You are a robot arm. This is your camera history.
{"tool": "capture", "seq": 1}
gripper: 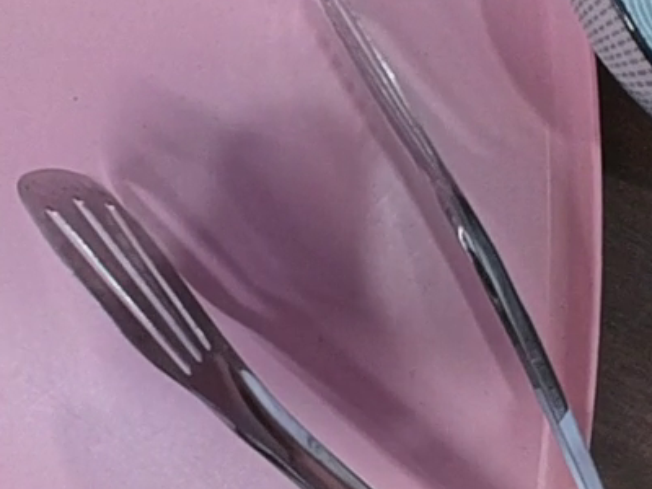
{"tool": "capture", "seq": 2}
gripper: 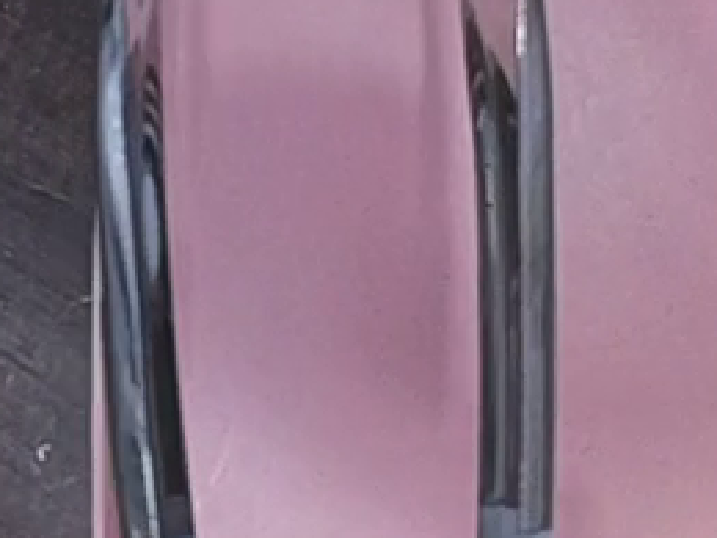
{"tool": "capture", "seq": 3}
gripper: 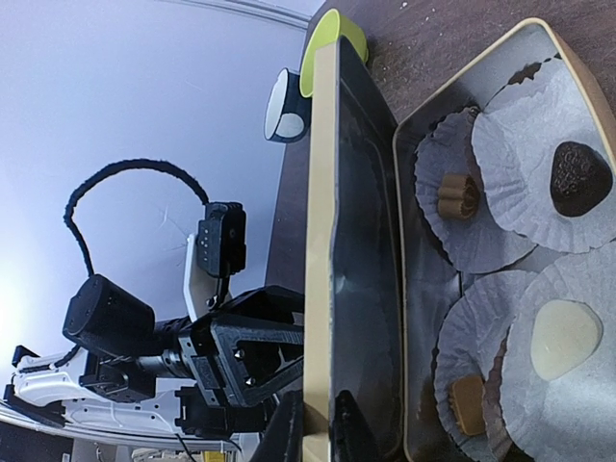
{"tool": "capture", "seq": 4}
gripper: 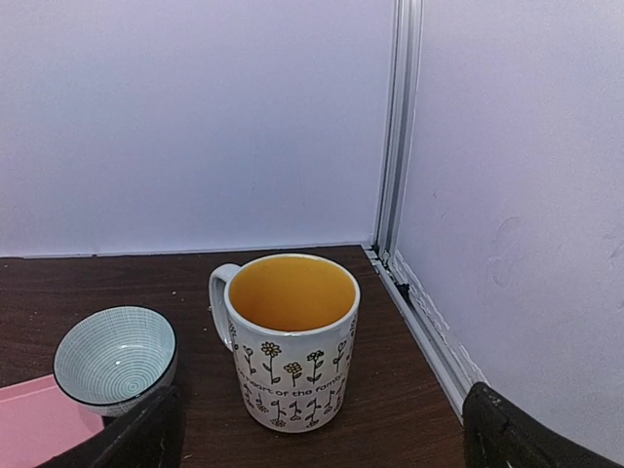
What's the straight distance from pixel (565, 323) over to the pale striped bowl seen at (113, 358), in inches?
Close to 15.3in.

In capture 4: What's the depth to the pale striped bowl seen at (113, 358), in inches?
9.9in or so.

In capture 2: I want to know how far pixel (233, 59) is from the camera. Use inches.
That's 6.0in.

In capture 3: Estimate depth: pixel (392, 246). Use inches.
Pixel (392, 246) sits about 5.9in away.

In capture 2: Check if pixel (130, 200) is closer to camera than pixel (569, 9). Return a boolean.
true

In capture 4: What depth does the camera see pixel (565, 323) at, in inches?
7.9in.

